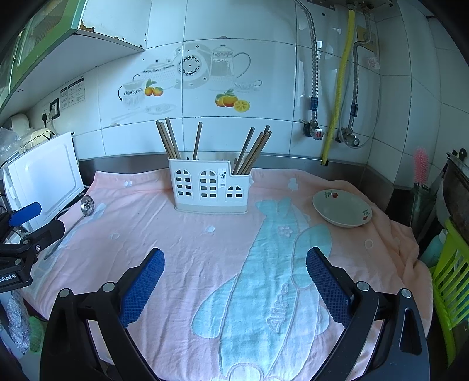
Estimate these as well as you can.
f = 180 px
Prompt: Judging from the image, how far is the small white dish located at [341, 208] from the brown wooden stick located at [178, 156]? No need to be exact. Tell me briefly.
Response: Just about 18 inches.

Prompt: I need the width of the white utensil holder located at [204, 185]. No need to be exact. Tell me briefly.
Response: Just about 7 inches.

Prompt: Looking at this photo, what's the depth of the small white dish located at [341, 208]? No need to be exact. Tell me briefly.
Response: 18 inches or so.

